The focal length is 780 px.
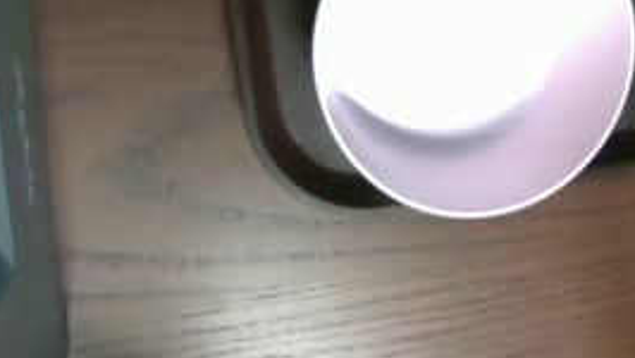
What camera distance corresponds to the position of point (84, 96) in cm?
29.4

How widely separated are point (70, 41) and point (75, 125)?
1.25 inches

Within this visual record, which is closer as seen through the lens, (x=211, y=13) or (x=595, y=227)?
(x=211, y=13)

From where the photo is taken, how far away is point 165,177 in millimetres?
307

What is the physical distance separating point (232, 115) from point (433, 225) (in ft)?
0.318

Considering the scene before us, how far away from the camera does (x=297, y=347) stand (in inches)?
13.13

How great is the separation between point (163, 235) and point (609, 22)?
0.188m

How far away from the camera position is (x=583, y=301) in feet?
1.157

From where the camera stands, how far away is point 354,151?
0.273m

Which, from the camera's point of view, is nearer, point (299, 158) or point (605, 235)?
point (299, 158)

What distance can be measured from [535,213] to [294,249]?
0.106 meters

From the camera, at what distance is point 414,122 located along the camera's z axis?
1.027ft

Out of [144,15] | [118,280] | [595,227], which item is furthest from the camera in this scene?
[595,227]

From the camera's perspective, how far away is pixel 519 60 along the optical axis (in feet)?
1.018

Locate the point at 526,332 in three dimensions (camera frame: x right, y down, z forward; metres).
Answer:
(0.093, 0.068, 0.351)

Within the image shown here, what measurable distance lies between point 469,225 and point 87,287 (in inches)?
6.23

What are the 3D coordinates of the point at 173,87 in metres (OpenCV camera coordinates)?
(-0.056, -0.036, 0.299)

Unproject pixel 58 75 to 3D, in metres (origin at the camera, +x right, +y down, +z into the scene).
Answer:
(-0.097, -0.039, 0.291)

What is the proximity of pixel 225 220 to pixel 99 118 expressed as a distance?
0.064 metres

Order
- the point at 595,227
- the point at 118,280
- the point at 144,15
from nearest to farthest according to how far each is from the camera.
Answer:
the point at 144,15, the point at 118,280, the point at 595,227

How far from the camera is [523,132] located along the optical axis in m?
0.305

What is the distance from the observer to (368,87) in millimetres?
305
